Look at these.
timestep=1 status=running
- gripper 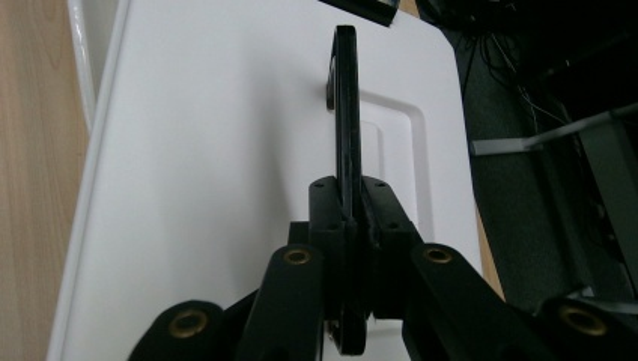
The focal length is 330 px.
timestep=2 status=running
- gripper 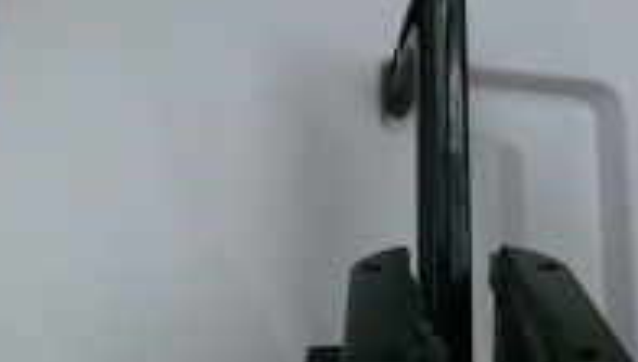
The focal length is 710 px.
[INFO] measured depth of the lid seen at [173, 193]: 15 centimetres
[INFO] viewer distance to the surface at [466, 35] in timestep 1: 147 centimetres
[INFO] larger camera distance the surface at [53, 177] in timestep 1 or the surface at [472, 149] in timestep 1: the surface at [472, 149] in timestep 1
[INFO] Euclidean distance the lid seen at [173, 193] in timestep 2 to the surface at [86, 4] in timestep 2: 5 centimetres
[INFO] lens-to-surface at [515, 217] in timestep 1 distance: 137 centimetres
